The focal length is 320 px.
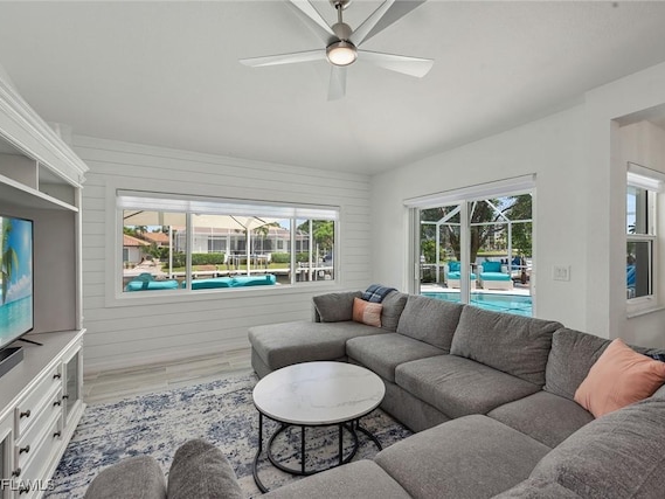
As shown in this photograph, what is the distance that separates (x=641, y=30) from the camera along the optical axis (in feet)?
5.93

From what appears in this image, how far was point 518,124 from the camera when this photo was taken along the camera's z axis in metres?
3.15

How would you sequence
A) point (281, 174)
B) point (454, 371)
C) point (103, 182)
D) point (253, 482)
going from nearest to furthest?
point (253, 482), point (454, 371), point (103, 182), point (281, 174)

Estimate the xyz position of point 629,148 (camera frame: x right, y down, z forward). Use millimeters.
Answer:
(2727, -922, 2801)

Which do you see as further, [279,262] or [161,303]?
[279,262]

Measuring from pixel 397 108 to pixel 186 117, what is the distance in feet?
6.75

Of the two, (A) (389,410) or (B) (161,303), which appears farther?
(B) (161,303)

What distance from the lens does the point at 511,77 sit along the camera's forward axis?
2351mm

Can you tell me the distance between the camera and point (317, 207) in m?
5.01

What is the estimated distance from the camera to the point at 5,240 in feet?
6.18

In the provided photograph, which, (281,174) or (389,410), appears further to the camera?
(281,174)

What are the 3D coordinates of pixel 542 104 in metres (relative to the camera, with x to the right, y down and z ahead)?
(1.86, -1.28, 2.73)

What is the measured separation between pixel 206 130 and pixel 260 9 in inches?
75.2

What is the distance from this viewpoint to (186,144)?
153 inches

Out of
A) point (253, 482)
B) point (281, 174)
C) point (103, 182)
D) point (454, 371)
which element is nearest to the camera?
point (253, 482)

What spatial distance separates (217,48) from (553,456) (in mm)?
2712

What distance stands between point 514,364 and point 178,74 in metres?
3.25

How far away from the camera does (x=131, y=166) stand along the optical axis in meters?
3.87

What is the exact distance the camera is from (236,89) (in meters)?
2.72

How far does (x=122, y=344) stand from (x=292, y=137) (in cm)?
308

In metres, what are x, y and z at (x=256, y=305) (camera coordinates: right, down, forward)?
(-1.06, 0.79, 4.59)

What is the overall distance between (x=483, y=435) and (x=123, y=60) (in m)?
3.24

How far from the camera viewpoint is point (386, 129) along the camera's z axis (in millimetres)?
3446
